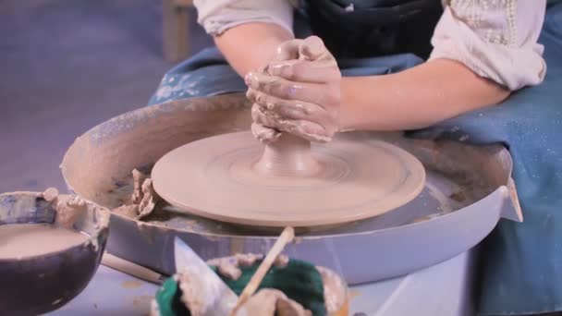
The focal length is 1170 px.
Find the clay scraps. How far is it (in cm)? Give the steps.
Location: (140, 198)
Endpoints: (132, 217), (147, 176)
Size in the image = √((147 − 132)² + (217 − 176)²) = 44 px
True size ≈ 4.7 cm
Depth = focal length × true size / size in the image = 1170 × 4.7 / 44 = 125.0 cm
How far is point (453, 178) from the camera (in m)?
1.395
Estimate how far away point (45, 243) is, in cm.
103.3
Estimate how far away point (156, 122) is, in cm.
147.1
